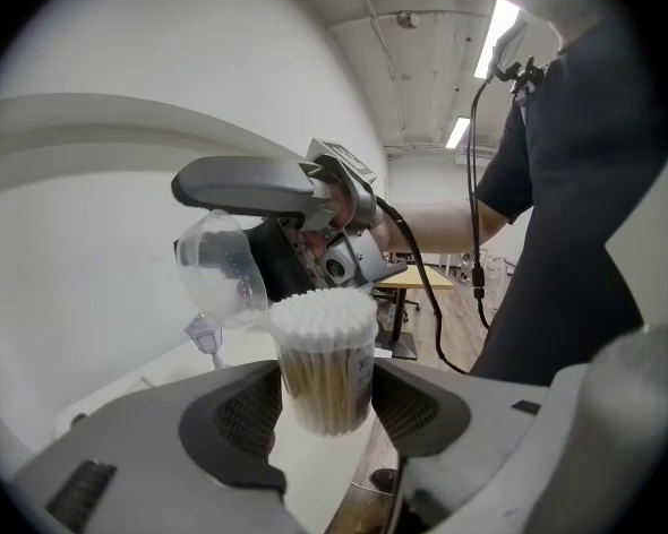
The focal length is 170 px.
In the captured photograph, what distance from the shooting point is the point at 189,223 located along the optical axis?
494 mm

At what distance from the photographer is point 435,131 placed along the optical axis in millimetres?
2659

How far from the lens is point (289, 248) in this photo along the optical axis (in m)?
0.15

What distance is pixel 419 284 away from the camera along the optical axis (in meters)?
1.11

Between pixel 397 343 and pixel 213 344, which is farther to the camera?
pixel 397 343

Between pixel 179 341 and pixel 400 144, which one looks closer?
pixel 179 341

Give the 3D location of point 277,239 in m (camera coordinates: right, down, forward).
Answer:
(-0.051, -0.026, 0.150)

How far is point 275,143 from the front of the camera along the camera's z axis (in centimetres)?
64.0

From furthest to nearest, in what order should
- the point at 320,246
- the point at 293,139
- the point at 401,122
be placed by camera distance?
1. the point at 401,122
2. the point at 293,139
3. the point at 320,246

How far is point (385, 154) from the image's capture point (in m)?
3.70

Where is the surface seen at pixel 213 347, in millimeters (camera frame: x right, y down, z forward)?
(-254, 172, 291)

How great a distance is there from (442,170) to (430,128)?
3.718ft

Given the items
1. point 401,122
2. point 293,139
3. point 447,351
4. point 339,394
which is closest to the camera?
point 339,394

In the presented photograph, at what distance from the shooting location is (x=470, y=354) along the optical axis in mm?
1214

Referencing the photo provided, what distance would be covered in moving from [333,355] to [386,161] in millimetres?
4764

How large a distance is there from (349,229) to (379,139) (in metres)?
4.05

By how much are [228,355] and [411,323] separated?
184.1 cm

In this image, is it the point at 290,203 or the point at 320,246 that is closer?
the point at 290,203

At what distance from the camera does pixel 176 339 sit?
44.9 centimetres

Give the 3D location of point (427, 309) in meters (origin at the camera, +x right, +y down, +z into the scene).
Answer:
(1.238, 0.556, 2.074)

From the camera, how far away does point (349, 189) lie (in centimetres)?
13.5

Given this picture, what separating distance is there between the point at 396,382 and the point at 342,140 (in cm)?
173.4

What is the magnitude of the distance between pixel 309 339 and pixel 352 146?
6.610ft
